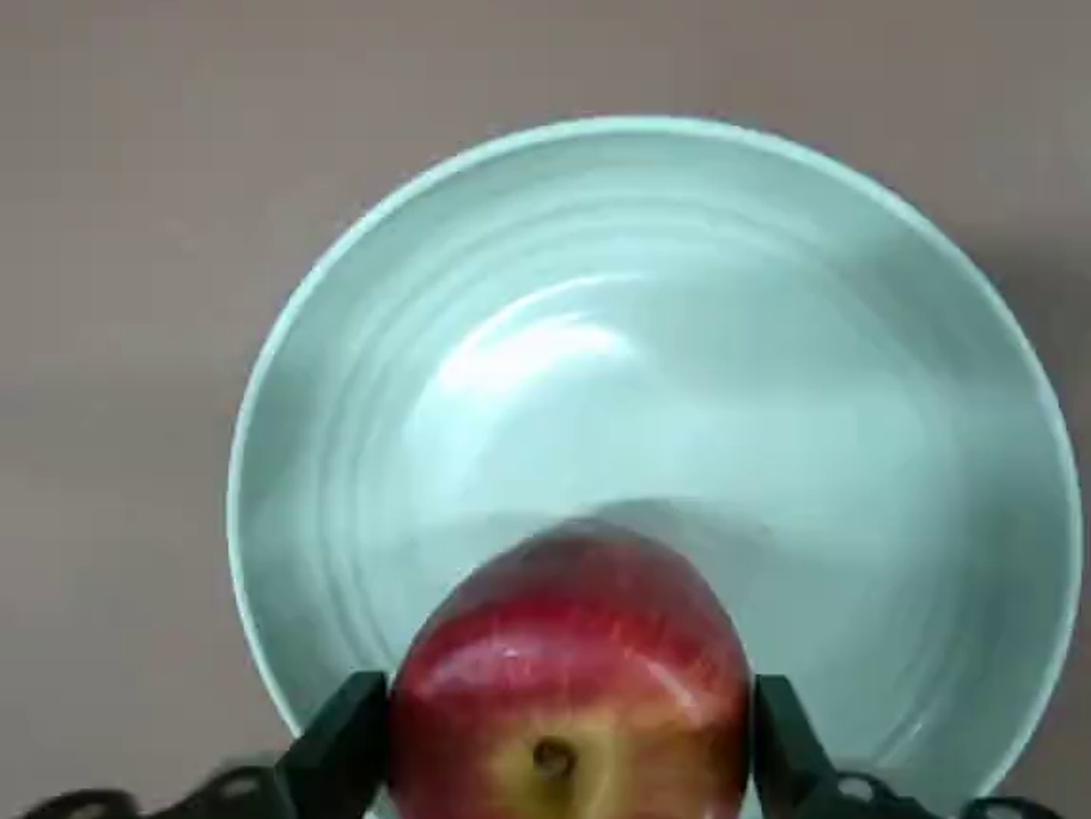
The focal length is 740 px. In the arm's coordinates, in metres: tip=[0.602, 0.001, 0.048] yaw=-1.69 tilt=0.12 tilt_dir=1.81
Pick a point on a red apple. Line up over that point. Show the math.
Red apple: at (568, 741)
Spot straight below the gripper: (573, 695)
Offset right in the image ≈ 0.004 m
Offset up in the image ≈ 0.008 m, ignoring height (the point only appears below the landing spot because of the viewpoint)
Image right, in the arm's axes = (cos(yaw), sin(yaw)) = (cos(-1.69), sin(-1.69)) = (-0.119, -0.993)
Image up, in the arm's axes = (-sin(yaw), cos(yaw)) = (0.993, -0.119)
Move = offset right · image right + offset up · image up = 0.004 · (-0.119, -0.993) + 0.008 · (0.993, -0.119) = (0.007, -0.005) m
Target = tip + move = (0.602, 0.001) + (0.007, -0.005) = (0.609, -0.004) m
Distance to move = √(0.007² + (-0.005)²) = 0.009 m
Lined up before the move (within 0.02 m)? 0.009 < 0.02, so yes
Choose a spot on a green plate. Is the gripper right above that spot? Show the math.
Green plate: at (648, 370)
Spot straight below the gripper: (573, 695)
Offset right in the image ≈ 0.012 m
Offset up in the image ≈ 0.066 m
Image right, in the arm's axes = (cos(yaw), sin(yaw)) = (cos(-1.69), sin(-1.69)) = (-0.119, -0.993)
Image up, in the arm's axes = (-sin(yaw), cos(yaw)) = (0.993, -0.119)
Move = offset right · image right + offset up · image up = 0.012 · (-0.119, -0.993) + 0.066 · (0.993, -0.119) = (0.064, -0.020) m
Target = tip + move = (0.602, 0.001) + (0.064, -0.020) = (0.666, -0.019) m
Distance to move = √(0.064² + (-0.020)²) = 0.067 m
Lined up (within 0.02 m)? 0.067 ≥ 0.02, so no
